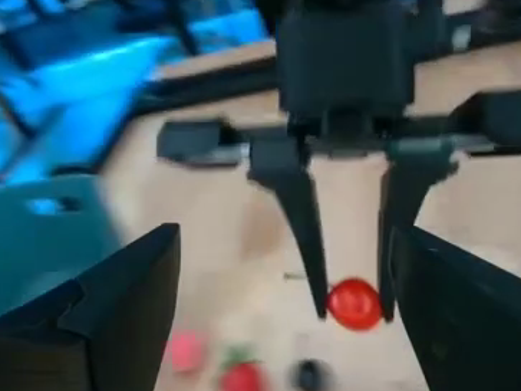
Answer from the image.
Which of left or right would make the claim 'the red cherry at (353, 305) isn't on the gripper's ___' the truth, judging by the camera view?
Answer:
left
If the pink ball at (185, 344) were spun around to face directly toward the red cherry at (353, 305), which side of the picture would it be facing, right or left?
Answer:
right
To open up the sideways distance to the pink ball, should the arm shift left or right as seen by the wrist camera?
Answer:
right
